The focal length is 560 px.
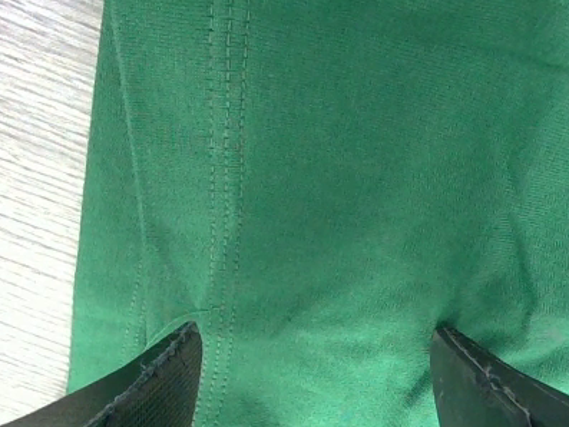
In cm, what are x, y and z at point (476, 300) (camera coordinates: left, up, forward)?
(-4.8, -2.2, 13.6)

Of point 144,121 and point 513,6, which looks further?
point 144,121

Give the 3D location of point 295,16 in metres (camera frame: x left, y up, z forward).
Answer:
(-0.002, 0.038, 0.113)

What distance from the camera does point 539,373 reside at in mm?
141

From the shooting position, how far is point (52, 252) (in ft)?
0.526

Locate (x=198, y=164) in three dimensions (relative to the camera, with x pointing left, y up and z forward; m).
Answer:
(0.019, 0.011, 0.133)

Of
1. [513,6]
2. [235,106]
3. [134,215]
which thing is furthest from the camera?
[134,215]

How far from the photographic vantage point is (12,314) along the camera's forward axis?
17.8 centimetres

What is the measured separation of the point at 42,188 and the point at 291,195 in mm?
66

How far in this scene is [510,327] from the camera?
0.136 meters

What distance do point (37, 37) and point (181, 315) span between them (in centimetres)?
7.5

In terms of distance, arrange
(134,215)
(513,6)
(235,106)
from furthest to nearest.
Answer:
(134,215) → (235,106) → (513,6)

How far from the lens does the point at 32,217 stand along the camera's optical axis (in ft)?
0.508

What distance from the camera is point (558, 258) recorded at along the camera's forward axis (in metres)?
0.125

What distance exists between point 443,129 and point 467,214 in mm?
21

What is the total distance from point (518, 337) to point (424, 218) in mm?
41

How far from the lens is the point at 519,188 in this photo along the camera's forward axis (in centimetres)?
12.0

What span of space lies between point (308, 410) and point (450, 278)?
6.2 centimetres

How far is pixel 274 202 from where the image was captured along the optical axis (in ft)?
0.435

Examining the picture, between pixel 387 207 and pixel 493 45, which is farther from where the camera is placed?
pixel 387 207

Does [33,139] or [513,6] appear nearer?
[513,6]

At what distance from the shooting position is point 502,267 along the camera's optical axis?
130 millimetres

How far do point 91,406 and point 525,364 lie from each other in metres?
0.107
